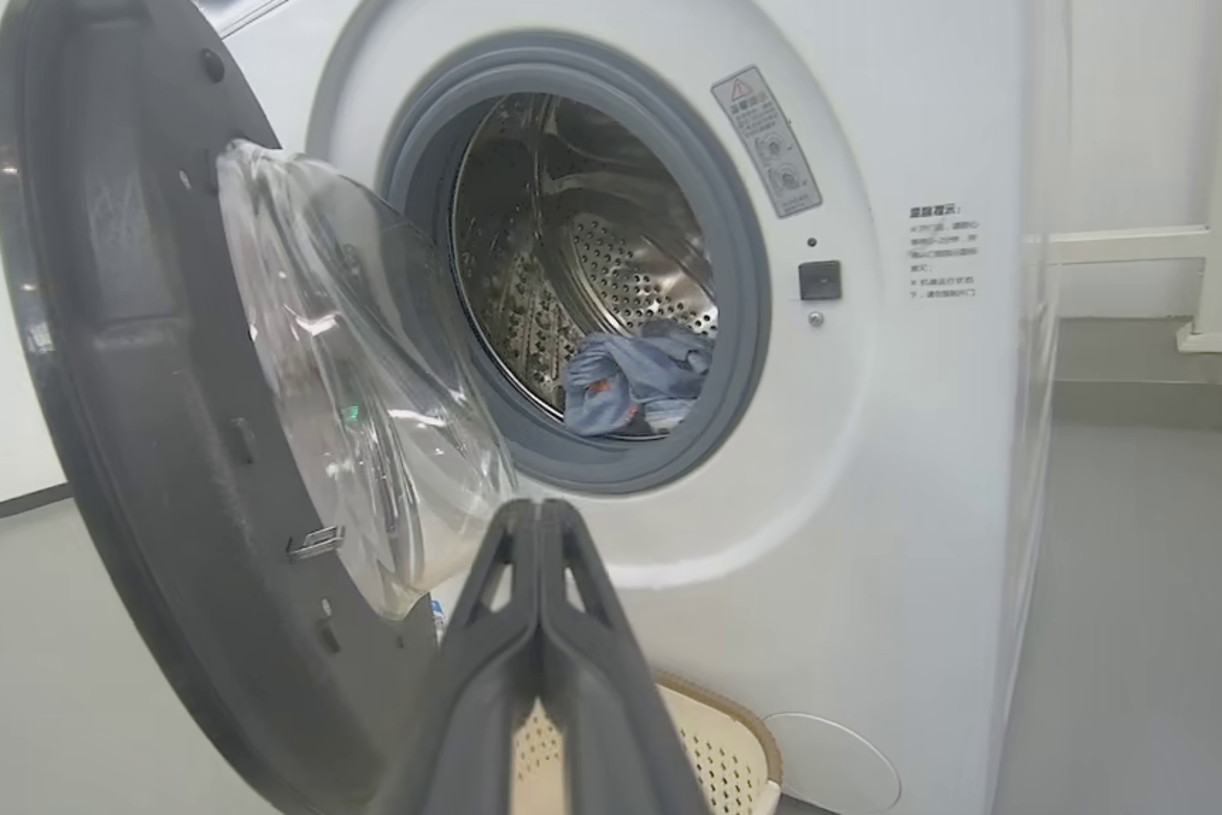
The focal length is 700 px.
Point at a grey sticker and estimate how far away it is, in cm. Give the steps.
Pixel: (747, 100)
Edge pixels: (733, 75), (804, 209)
Size in pixels = sqrt((804 - 733)^2 + (209 - 75)^2) = 152 px
True size ≈ 8.1 cm
Depth = focal length * true size / size in pixels = 700 * 8.1 / 152 = 37.3 cm
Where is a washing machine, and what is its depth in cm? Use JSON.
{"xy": [670, 111], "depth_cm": 39.7}
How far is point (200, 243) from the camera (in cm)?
25.2
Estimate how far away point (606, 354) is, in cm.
59.2
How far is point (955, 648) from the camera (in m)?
0.429
